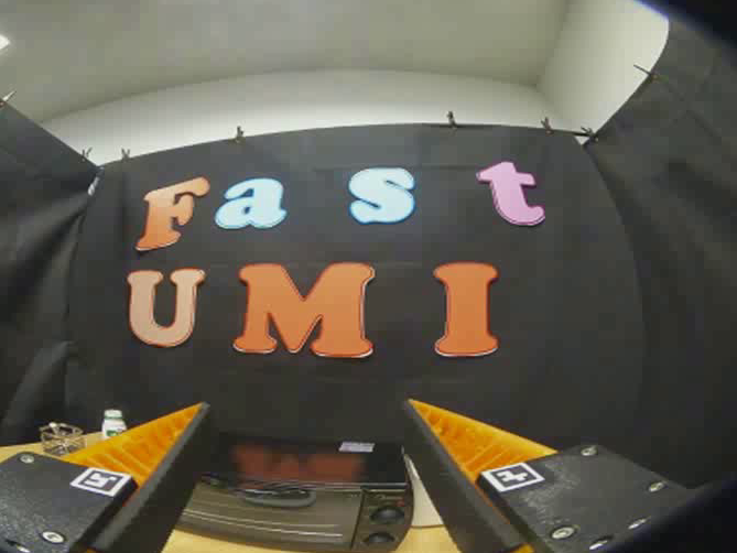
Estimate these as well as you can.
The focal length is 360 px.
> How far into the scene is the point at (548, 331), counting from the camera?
941 mm.
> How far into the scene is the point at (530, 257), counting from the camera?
1006 mm.
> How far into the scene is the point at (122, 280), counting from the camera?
1036 mm.
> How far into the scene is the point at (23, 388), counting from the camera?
701 mm.
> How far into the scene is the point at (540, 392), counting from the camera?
892 mm.
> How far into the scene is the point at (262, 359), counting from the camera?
953 mm.
